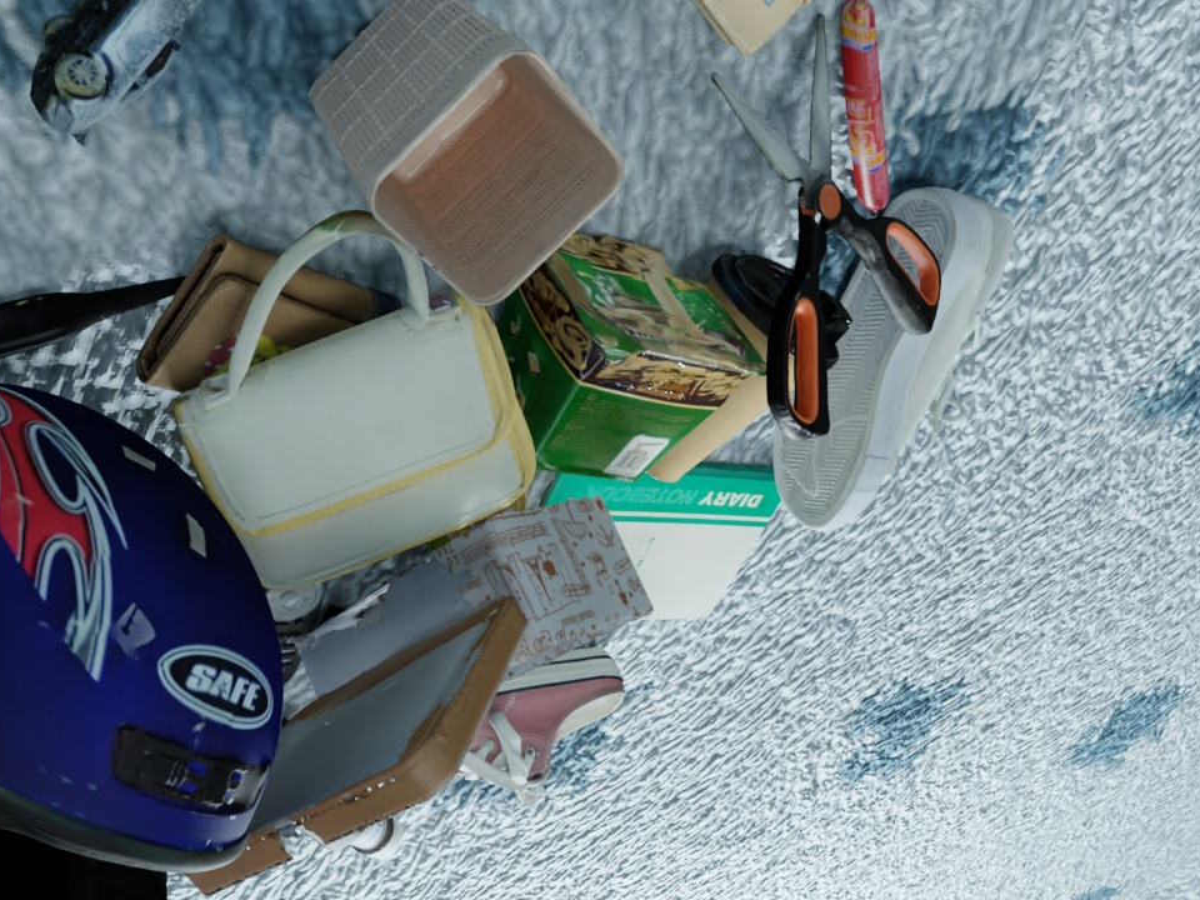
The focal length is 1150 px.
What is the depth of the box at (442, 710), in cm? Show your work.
Edges: (190, 879), (641, 580)
Real size ≈ 28.9 cm
Apparent size = √((641 − 190)² + (879 − 580)²) = 541 px
Depth = focal length × real size / apparent size = 1150 × 28.9 / 541 = 61.4 cm
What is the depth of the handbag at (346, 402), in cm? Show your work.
Edges: (313, 227), (450, 534)
Real size ≈ 16.4 cm
Apparent size = √((450 − 313)² + (534 − 227)²) = 336 px
Depth = focal length × real size / apparent size = 1150 × 16.4 / 336 = 56.1 cm
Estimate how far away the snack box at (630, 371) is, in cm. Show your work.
Edges: (538, 463), (714, 296)
Real size ≈ 13.5 cm
Apparent size = √((714 − 538)² + (463 − 296)²) = 243 px
Depth = focal length × real size / apparent size = 1150 × 13.5 / 243 = 63.9 cm
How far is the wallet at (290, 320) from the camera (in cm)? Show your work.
Edges: (141, 382), (377, 290)
Real size ≈ 12.8 cm
Apparent size = √((377 − 141)² + (382 − 290)²) = 253 px
Depth = focal length × real size / apparent size = 1150 × 12.8 / 253 = 58.2 cm
